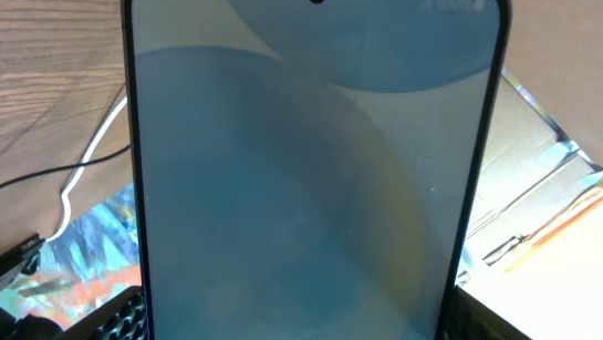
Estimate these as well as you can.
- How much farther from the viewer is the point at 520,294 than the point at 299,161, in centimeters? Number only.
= 89.8
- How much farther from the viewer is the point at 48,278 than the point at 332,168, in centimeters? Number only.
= 108.7
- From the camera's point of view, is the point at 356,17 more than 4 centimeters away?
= Yes.
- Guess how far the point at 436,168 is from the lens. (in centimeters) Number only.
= 7.7
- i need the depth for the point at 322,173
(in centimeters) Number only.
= 7.7
